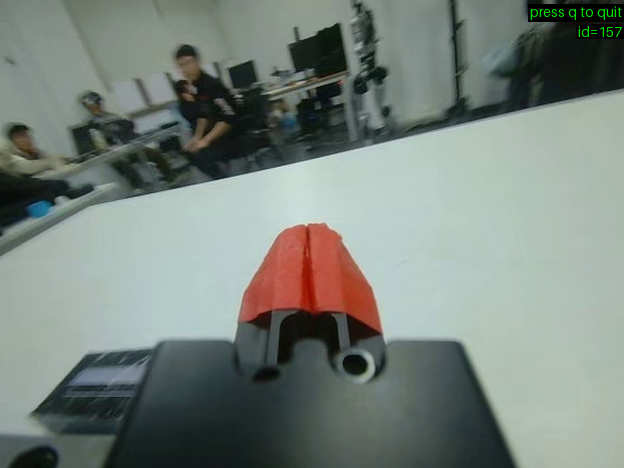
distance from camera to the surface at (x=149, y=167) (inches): 103.0
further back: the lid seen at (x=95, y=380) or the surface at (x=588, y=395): lid seen at (x=95, y=380)
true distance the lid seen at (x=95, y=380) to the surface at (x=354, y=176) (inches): 16.3
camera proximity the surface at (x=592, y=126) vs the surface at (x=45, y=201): surface at (x=592, y=126)
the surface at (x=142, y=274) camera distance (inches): 16.0
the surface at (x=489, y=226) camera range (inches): 11.6
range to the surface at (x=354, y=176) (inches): 20.3
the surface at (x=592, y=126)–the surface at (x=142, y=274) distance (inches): 23.9
